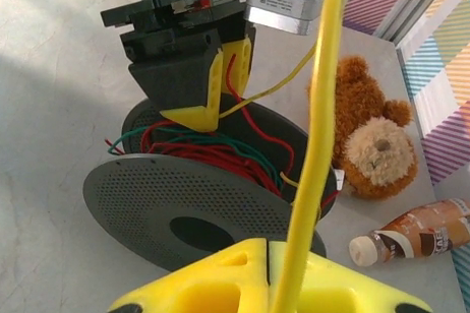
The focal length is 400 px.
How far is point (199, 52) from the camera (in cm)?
24.4
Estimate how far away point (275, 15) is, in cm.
23.9
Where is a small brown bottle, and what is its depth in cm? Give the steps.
Position in the image: (433, 229)
Edges: (407, 212), (418, 256)
Apparent span = √((418 - 407)² + (256 - 212)²) = 45 px
True span ≈ 5.1 cm
Distance = focal length × true span / apparent span = 400 × 5.1 / 45 = 45.3 cm
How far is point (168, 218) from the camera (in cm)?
29.1
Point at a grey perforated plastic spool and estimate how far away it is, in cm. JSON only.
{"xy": [135, 194], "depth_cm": 27.8}
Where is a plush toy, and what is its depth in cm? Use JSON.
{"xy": [372, 147], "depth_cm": 47.3}
